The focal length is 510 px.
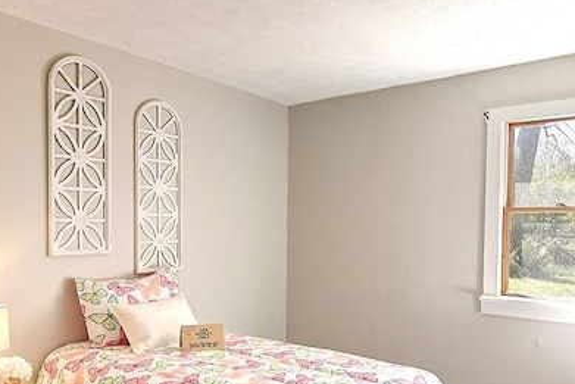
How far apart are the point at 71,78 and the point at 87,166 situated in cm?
53

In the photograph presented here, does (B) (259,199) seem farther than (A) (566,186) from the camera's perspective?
Yes

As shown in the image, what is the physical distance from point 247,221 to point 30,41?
6.61 ft

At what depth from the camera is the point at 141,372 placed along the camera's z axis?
2.47 metres

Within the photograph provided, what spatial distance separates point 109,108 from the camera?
338cm

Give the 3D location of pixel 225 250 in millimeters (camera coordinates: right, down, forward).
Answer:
(-497, 485, 4130)

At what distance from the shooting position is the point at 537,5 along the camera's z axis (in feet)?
8.37

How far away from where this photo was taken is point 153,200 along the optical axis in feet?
11.9

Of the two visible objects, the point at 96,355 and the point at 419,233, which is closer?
the point at 96,355

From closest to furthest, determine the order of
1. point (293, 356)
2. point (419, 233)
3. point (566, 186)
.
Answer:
point (293, 356) < point (566, 186) < point (419, 233)

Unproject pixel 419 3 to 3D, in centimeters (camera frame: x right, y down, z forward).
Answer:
(67, -94, 260)

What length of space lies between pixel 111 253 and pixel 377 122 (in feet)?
7.46

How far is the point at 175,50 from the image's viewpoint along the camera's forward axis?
3.46 metres

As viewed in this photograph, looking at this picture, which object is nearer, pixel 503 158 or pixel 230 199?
pixel 503 158

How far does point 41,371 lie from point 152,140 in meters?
1.62

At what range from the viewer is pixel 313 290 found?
449 cm

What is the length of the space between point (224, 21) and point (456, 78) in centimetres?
180

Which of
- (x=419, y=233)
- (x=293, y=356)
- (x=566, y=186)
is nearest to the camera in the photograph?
(x=293, y=356)

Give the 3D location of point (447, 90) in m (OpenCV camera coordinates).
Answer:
(1.20, -0.75, 3.80)

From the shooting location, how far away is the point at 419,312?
151 inches

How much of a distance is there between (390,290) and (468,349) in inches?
29.7

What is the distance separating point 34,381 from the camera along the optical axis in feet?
9.69

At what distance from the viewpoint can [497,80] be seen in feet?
11.7
